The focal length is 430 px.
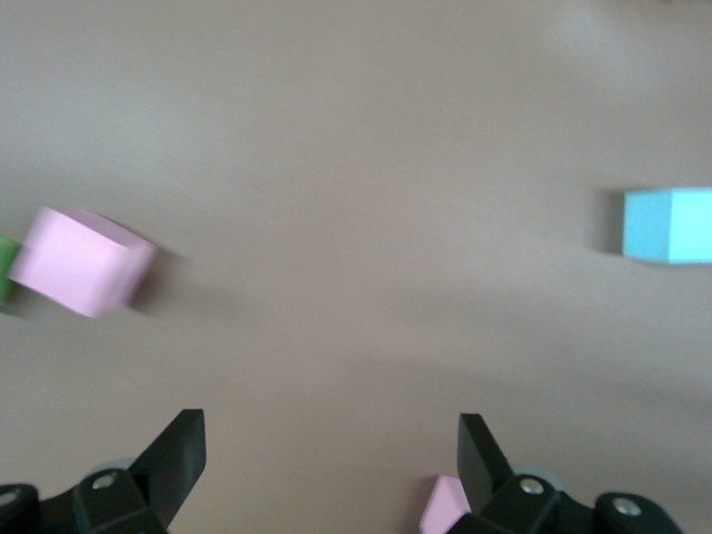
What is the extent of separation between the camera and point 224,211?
1.270 ft

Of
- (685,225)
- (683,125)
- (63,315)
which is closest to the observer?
(685,225)

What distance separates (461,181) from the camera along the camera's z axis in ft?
1.319

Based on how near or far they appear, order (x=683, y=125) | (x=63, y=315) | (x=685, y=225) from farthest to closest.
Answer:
1. (x=683, y=125)
2. (x=63, y=315)
3. (x=685, y=225)

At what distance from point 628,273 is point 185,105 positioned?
17.62 inches

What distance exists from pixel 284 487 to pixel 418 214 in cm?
29.5

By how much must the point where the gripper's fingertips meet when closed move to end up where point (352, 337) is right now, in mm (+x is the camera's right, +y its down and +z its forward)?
(3, 0, 245)

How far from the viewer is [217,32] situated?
14.58 inches

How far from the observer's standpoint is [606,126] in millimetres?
408

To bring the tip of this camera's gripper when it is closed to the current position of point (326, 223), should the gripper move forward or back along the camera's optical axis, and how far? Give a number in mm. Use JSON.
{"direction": "forward", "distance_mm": 231}

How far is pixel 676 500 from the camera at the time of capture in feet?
1.498

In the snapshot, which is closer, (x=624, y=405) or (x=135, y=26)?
(x=135, y=26)

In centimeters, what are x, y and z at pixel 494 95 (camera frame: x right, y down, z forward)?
(12.5, -16.3, 39.6)

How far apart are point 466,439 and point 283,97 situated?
1.103ft

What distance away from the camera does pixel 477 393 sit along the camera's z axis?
0.425 m

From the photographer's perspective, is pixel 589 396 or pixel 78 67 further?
pixel 589 396

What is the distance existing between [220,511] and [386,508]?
0.535 ft

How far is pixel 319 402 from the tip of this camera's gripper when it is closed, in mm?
258

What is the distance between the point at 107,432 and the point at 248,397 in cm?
13.5

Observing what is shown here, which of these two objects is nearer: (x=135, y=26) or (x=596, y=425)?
(x=135, y=26)

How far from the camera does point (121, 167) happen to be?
0.376 m

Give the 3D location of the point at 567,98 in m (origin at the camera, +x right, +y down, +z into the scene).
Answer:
(0.196, -0.163, 0.402)

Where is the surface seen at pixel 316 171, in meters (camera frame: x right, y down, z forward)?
(-0.039, -0.090, 0.390)

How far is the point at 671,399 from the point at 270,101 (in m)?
0.497

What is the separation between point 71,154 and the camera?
1.218ft

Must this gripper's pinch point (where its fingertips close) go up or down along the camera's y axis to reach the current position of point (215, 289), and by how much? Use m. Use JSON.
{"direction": "up", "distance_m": 0.046}

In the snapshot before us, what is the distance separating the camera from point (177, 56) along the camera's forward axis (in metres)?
0.370
